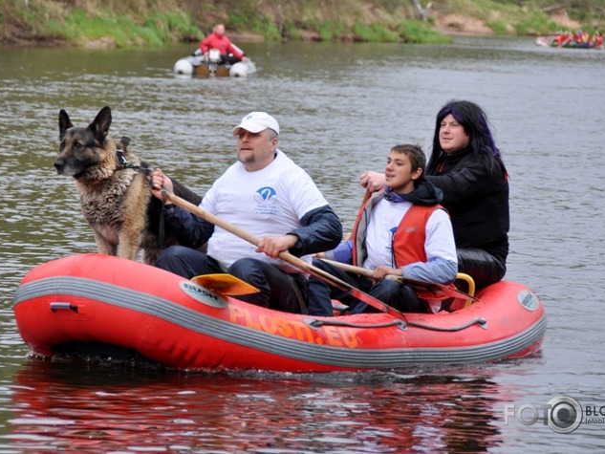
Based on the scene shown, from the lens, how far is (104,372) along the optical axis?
14.6 metres

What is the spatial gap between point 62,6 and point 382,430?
67198 mm

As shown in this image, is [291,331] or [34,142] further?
[34,142]

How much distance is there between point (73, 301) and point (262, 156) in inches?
64.9

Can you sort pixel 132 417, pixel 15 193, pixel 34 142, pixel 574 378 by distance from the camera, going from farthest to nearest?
1. pixel 34 142
2. pixel 15 193
3. pixel 574 378
4. pixel 132 417

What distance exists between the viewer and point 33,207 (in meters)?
25.6

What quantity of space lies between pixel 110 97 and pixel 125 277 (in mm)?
34712

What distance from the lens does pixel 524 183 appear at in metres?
33.2

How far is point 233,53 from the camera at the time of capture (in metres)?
65.2

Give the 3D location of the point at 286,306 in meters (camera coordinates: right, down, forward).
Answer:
(-0.10, 0.51, 15.34)

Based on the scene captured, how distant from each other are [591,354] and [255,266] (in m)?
3.41

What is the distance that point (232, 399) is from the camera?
13710mm

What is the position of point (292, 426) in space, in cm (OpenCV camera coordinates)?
(-5, 106, 1277)

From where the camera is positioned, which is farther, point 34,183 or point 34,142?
point 34,142

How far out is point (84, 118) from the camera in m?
40.9

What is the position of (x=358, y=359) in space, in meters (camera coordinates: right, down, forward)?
(0.35, 0.83, 15.08)

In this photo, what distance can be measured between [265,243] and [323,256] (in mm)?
2755

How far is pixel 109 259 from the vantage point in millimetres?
14210

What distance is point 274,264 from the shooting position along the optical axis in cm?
1505

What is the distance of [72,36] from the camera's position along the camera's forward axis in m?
76.4

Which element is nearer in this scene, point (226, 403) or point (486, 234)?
point (226, 403)

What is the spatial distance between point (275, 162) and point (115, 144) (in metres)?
1.78

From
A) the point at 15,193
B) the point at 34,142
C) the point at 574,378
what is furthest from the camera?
the point at 34,142
